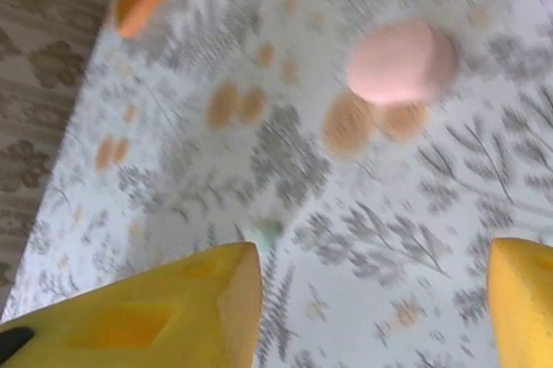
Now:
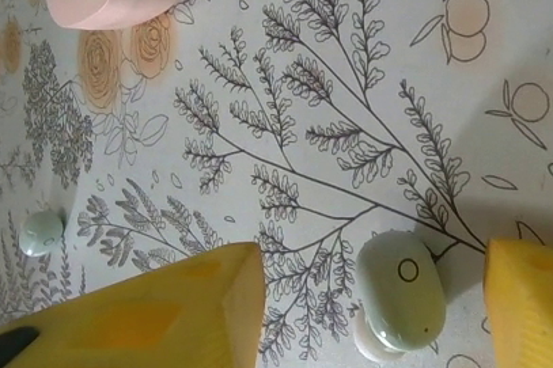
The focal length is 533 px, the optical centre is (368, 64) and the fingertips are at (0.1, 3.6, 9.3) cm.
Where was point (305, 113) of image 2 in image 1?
[526, 169]
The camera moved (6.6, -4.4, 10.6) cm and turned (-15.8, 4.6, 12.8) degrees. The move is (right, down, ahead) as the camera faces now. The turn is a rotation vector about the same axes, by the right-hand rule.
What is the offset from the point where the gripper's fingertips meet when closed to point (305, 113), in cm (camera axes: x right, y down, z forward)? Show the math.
Match in image 1: (526, 169)
Lens distortion: small
Corrected for the turn = (526, 169) rotated by (15.8, -4.6, -12.8) degrees = (482, -11)
Parallax in x = 482 − 305 = 177 px
Pixels from centre = 482 − 368 = 114 px
Depth = (focal length × move right − pixels from centre × move ahead) / parallax = (533 × 6.6 − 114 × 10.6) / 177 = (3517.8 − 1208.4) / 177 = 2309.4 / 177 = 13.0 cm
Right of the camera = (x − centre x) × depth / focal length = (305 − 368) × 13.0 / 533 = -1.5 cm
Down from the camera = (y − centre y) × depth / focal length = (113 − 64) × 13.0 / 533 = 1.2 cm
From the fingertips = (right, down, depth) − fingertips = (-1.5, 1.2, 13.0) − (0.1, 3.6, 9.3) = (-1.6, -2.4, 3.7) cm
If I closed now, would that point be between the fingertips? no
